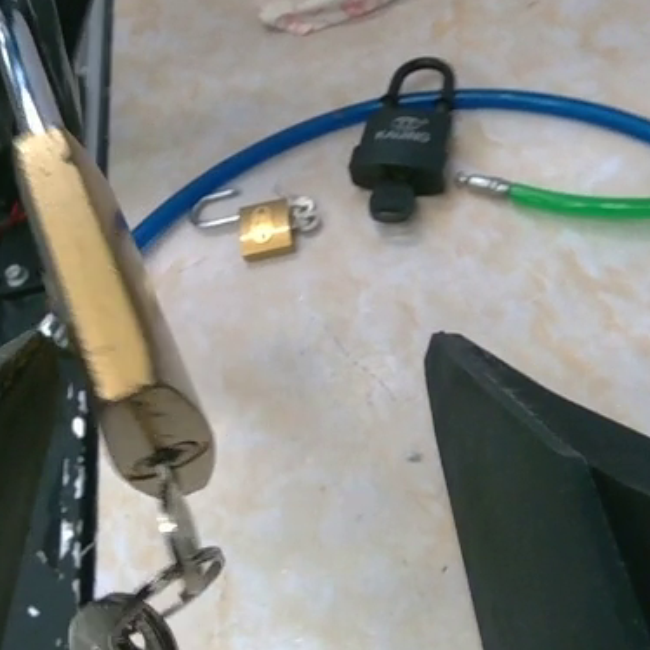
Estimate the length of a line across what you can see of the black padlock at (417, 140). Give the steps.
Actual size ≈ 5.3 cm
Opposite edges: (361, 135), (449, 144)
Size in pixels = √((449 − 361)² + (144 − 135)²) = 88 px
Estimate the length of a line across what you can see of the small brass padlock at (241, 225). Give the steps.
Actual size ≈ 7.4 cm
Opposite edges: (192, 220), (306, 232)
Size in pixels = √((306 − 192)² + (232 − 220)²) = 115 px
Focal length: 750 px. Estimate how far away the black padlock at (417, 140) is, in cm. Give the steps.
Depth = focal length × actual size ÷ size in pixels = 750 × 5.3 ÷ 88 = 45.2 cm
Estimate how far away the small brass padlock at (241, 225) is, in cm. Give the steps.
Depth = focal length × actual size ÷ size in pixels = 750 × 7.4 ÷ 115 = 48.3 cm
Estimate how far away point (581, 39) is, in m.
0.492
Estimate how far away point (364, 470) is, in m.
0.366
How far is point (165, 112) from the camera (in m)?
0.553
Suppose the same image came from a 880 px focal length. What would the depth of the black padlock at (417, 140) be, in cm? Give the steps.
Depth = focal length × actual size ÷ size in pixels = 880 × 5.3 ÷ 88 = 53.0 cm
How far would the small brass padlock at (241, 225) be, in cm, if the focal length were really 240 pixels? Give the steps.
Depth = focal length × actual size ÷ size in pixels = 240 × 7.4 ÷ 115 = 15.4 cm
